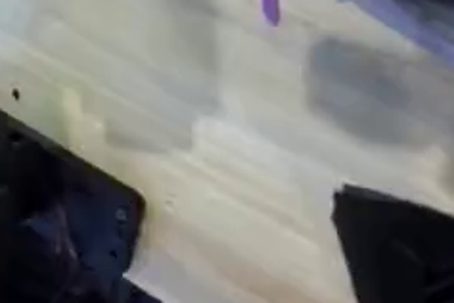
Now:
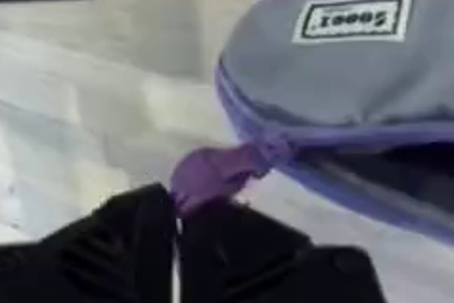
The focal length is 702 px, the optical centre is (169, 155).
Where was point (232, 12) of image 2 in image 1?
out of view
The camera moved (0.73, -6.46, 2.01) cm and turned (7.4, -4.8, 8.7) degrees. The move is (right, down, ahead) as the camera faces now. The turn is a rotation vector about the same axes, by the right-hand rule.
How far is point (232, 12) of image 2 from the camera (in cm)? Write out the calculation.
Same point in image 1: out of view, so can't triangulate
Estimated depth ≈ 33.2 cm
